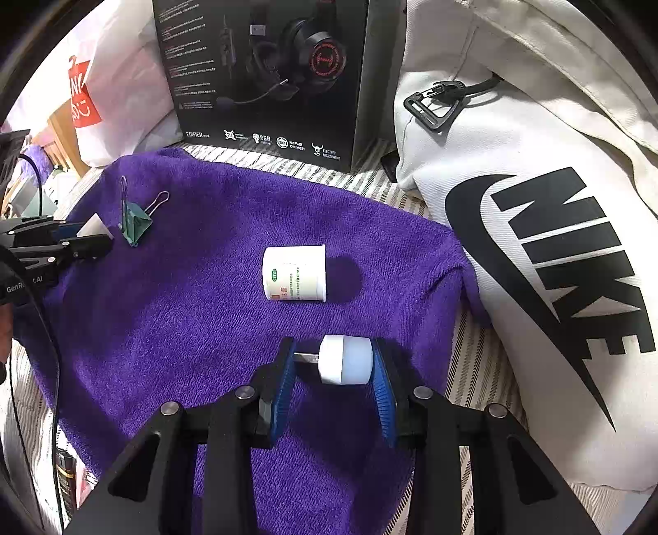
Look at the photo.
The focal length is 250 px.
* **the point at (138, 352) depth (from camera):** 11.9 cm
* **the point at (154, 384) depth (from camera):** 11.2 cm
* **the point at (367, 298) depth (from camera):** 14.0 cm
